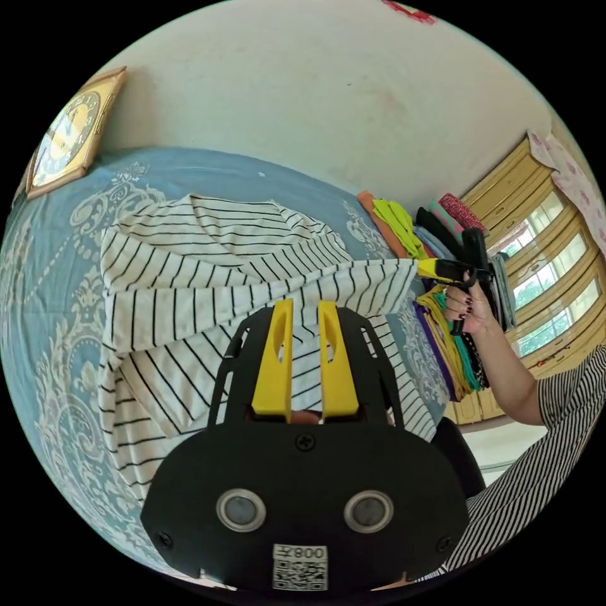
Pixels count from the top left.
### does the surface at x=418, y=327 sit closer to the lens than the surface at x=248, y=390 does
Nope.

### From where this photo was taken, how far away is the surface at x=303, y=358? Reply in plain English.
It's 27.3 centimetres away.

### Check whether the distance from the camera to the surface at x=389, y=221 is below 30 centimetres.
Nope.

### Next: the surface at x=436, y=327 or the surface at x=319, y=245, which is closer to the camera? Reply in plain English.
The surface at x=319, y=245 is closer.

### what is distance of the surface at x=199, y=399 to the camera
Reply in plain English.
17.6 centimetres from the camera.

